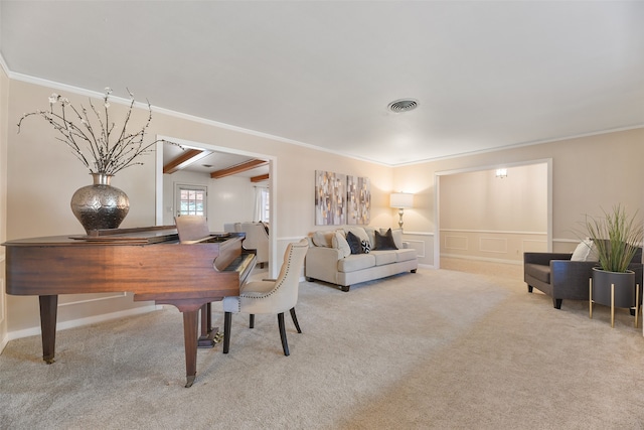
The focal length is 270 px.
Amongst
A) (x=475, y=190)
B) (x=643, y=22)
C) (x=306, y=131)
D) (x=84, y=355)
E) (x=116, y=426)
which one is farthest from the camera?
(x=475, y=190)

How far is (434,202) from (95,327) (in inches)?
229

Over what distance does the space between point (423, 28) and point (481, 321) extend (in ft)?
9.09

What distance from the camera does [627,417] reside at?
4.67ft

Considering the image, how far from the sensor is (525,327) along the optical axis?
2.63 m

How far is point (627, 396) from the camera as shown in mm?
1592

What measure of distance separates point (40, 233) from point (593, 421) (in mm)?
4377

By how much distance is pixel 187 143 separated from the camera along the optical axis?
3443 millimetres

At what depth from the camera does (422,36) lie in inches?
74.7

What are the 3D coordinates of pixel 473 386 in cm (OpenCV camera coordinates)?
(97, 110, 171)

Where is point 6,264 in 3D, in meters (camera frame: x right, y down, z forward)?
(-1.84, 0.29, 1.55)

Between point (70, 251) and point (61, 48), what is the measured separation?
170 centimetres

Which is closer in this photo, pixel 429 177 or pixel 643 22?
pixel 643 22

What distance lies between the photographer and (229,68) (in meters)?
2.35

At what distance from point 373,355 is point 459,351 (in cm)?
71

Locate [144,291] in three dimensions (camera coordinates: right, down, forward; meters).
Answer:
(-1.05, 0.45, 1.57)

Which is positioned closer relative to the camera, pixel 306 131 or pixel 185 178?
pixel 306 131

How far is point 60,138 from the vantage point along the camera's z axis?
8.64ft

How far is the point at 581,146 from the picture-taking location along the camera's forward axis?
409 centimetres

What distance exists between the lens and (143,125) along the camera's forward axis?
10.2 ft

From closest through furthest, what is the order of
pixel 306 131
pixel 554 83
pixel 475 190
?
pixel 554 83, pixel 306 131, pixel 475 190

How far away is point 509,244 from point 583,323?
4181mm

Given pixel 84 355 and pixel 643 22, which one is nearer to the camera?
pixel 643 22
